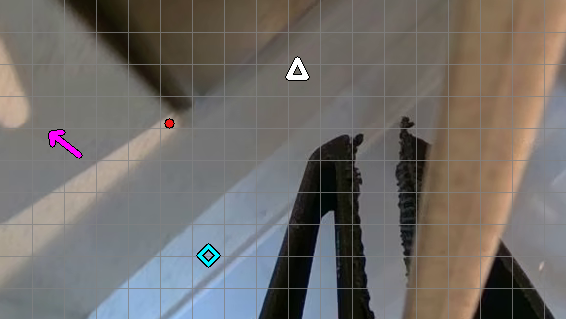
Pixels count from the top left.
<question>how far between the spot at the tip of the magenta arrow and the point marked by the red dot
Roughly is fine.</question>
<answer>About 3 inches</answer>
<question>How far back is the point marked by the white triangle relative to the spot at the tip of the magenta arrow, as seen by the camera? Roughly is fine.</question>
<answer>About 4 inches</answer>
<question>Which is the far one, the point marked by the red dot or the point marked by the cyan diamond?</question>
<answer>The point marked by the cyan diamond</answer>
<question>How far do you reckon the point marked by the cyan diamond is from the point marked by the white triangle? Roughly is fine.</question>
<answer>About 6 inches</answer>
